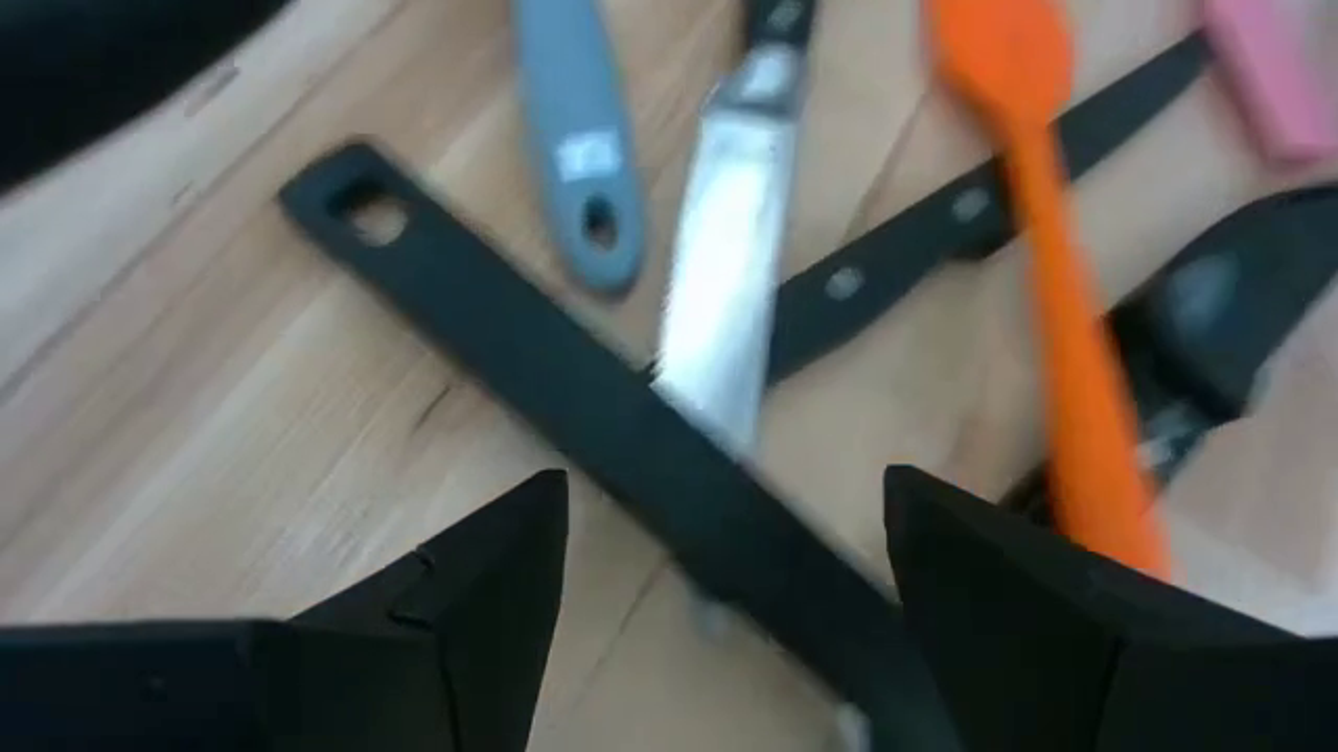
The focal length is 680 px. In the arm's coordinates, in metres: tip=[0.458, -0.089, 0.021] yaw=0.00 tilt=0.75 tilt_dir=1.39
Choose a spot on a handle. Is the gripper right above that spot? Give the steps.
Handle: at (582, 153)
Where the gripper would land: (725, 510)
Gap right in the picture ~ -0.028 m
Gap up in the picture ~ 0.075 m
Picture right, in the arm's axes = (cos(yaw), sin(yaw)) = (cos(0.00), sin(0.00)) = (1.000, 0.000)
Picture up, in the arm's axes = (-sin(yaw), cos(yaw)) = (0.000, 1.000)
Move = gap right * picture right + gap up * picture up = -0.028 * (1.000, 0.000) + 0.075 * (0.000, 1.000) = (-0.028, 0.075) m
New position = tip + move = (0.458, -0.089) + (-0.028, 0.075) = (0.430, -0.014) m
Length of the move = sqrt((-0.028)**2 + 0.075**2) = 0.080 m
Lined up (within 0.02 m)? 0.080 >= 0.02, so no
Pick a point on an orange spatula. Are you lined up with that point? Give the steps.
Orange spatula: at (1006, 55)
Where the gripper would land: (725, 510)
Gap right in the picture ~ 0.083 m
Gap up in the picture ~ 0.126 m
Picture right, in the arm's axes = (cos(yaw), sin(yaw)) = (cos(0.00), sin(0.00)) = (1.000, 0.000)
Picture up, in the arm's axes = (-sin(yaw), cos(yaw)) = (0.000, 1.000)
Move = gap right * picture right + gap up * picture up = 0.083 * (1.000, 0.000) + 0.126 * (0.000, 1.000) = (0.083, 0.126) m
New position = tip + move = (0.458, -0.089) + (0.083, 0.126) = (0.541, 0.037) m
Length of the move = sqrt(0.083**2 + 0.126**2) = 0.151 m
Lined up (within 0.02 m)? 0.151 >= 0.02, so no
